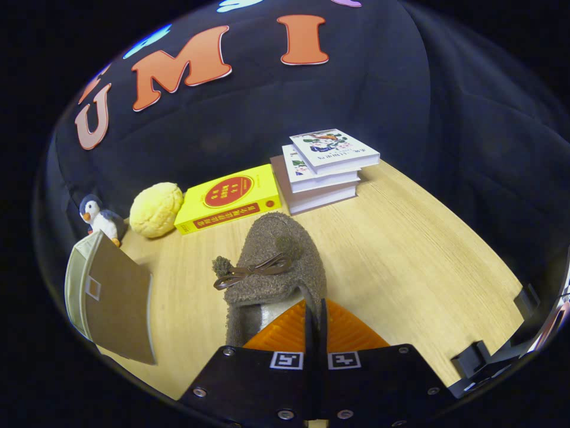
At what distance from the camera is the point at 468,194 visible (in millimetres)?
555

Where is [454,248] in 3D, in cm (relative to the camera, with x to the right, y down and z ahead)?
(30.5, 7.0, 25.0)

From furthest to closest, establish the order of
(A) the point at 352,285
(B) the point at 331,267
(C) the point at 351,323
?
(B) the point at 331,267
(A) the point at 352,285
(C) the point at 351,323

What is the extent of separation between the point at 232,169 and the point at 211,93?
0.32m

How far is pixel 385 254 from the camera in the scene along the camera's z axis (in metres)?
0.28

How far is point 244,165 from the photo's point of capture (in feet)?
2.17

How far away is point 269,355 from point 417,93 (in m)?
0.94

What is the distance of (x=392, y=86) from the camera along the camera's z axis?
0.50 metres

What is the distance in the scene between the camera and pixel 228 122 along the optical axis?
0.55 m

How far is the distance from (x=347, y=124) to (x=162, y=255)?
2.429 ft

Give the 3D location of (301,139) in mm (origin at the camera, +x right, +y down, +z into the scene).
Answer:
(40, -238, 510)

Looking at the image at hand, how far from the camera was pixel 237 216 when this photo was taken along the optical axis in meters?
0.43

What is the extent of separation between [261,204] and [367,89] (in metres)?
0.61

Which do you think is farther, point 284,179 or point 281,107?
point 281,107

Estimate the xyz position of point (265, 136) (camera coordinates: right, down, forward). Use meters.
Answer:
(-0.073, -0.296, 0.604)

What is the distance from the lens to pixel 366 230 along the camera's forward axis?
338mm

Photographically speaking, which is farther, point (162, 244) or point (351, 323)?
point (162, 244)

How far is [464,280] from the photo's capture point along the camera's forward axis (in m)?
0.20

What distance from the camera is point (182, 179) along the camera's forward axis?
2.114 feet

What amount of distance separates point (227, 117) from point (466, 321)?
798 mm

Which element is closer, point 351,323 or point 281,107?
point 351,323

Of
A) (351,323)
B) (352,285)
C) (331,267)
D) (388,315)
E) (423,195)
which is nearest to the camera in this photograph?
(351,323)
